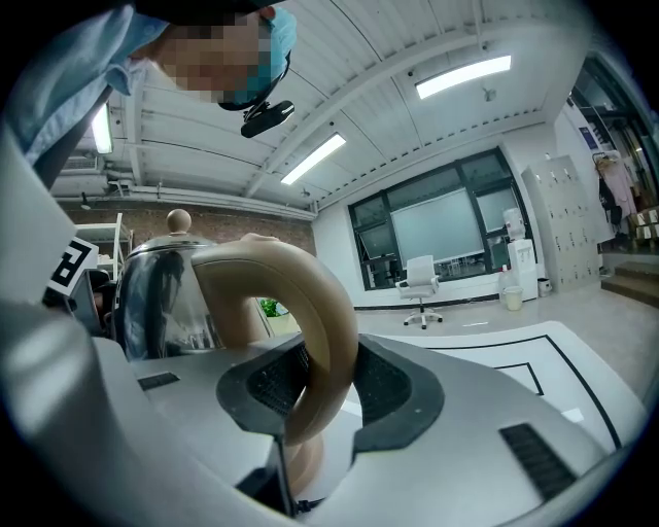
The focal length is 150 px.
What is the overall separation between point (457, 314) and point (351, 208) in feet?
10.485

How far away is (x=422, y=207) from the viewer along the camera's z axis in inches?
110.16

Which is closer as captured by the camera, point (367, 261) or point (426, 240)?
point (426, 240)

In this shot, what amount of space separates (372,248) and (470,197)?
229.1 centimetres

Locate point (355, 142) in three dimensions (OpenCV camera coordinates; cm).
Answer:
(37.5, -186.2, 212.5)

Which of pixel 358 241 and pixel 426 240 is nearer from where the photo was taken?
pixel 426 240

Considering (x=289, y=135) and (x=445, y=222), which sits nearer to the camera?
(x=289, y=135)

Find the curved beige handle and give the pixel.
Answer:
[321, 308]

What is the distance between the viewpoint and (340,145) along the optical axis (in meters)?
1.729

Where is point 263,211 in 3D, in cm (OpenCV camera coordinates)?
(-147.6, -101.5, 307.6)

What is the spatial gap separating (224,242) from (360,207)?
3087mm

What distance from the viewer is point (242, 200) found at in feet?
8.086

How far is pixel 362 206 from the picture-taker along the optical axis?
3.670m

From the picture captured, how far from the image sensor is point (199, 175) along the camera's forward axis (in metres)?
1.923

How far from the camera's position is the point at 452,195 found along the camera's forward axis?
2406 mm

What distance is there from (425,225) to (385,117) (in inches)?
81.17

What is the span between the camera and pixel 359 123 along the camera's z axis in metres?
1.738

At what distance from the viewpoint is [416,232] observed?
114.35 inches
